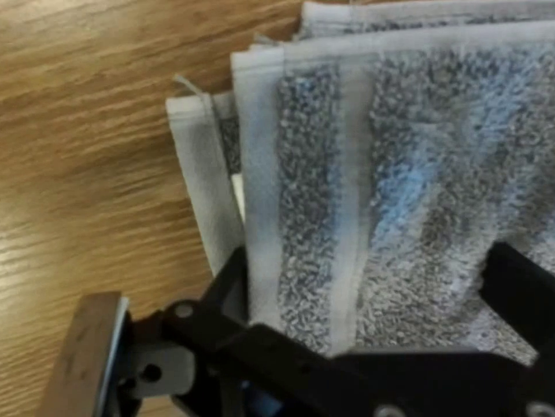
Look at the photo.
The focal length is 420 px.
**Question:** how far away is the towel at (x=444, y=162) from the camera in this shot
Use centimeters.
**Answer:** I'd say 13.5 cm.

**Question:** how far away is pixel (x=399, y=304) from the camera in this shot
Use centimeters.
**Answer:** I'd say 15.4 cm.

**Question:** how far away is pixel (x=380, y=179) from the camera in this shot
Use centimeters.
**Answer:** I'd say 13.5 cm.

**Question:** how far away is pixel (x=285, y=402) from the camera in this shot
Use centimeters.
**Answer:** I'd say 8.1 cm.

**Question:** how far away is pixel (x=171, y=114) from the camera in this shot
Use centimeters.
**Answer:** I'd say 13.1 cm.

**Question:** how far away is pixel (x=287, y=359) from the camera in this shot
Use centimeters.
**Answer:** I'd say 8.4 cm.

**Question:** Which is nearest the camera out of pixel (x=483, y=361) and pixel (x=229, y=130)?
**Answer:** Pixel (x=483, y=361) is closer to the camera.

**Question:** Report the point-to-point distance between the towel at (x=444, y=162) and pixel (x=399, y=304). Use centimeters.
**Answer:** I'd say 5.5 cm.

